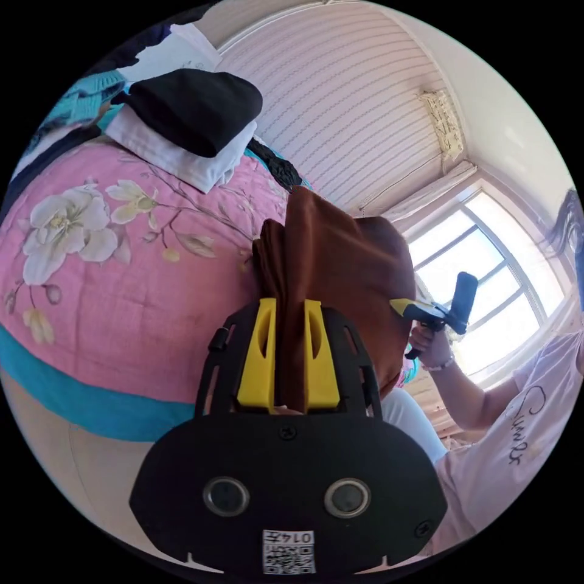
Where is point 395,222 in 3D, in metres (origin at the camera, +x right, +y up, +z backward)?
(1.594, 1.209, -2.300)

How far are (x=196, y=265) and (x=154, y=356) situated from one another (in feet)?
0.409

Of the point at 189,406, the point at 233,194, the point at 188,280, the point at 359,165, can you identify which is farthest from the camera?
the point at 359,165

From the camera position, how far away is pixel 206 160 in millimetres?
236

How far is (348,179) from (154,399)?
2700 mm

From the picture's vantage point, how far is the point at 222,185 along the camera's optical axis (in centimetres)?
34.1

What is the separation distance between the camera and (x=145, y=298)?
0.137 metres

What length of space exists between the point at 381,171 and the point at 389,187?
1.007ft

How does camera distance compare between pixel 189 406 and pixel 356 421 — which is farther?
pixel 189 406

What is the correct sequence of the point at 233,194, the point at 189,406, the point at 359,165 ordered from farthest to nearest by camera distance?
the point at 359,165, the point at 233,194, the point at 189,406

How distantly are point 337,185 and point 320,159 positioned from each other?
447mm

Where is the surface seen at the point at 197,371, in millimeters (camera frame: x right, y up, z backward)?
(-102, -76, -153)

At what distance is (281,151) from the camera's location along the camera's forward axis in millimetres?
1607

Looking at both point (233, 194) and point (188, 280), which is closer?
point (188, 280)

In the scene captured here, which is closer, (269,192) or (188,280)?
(188,280)

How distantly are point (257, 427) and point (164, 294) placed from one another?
0.176 m

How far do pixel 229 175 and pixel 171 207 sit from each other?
0.191 metres

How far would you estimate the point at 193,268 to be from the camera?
196 mm

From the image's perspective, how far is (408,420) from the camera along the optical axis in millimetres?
452

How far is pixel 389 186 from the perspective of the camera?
2055 mm

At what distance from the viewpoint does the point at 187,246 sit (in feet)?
0.657

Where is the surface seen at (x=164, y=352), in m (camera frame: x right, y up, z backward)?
(-0.128, -0.053, -0.135)

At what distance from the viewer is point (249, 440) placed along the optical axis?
0.043 metres
